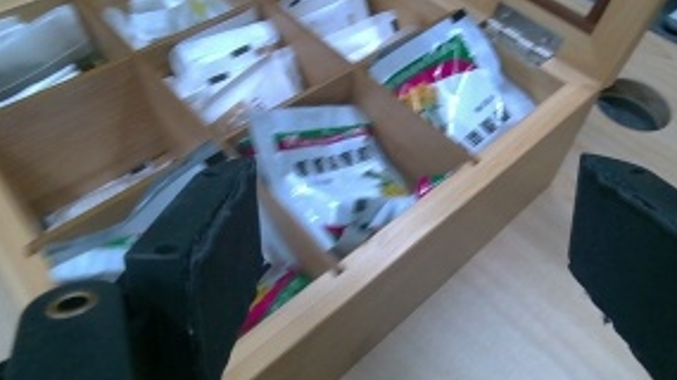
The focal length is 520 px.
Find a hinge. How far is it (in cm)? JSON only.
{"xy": [514, 32], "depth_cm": 25.4}
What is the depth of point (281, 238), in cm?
19.0
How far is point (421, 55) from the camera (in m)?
0.247
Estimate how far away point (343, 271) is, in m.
0.166
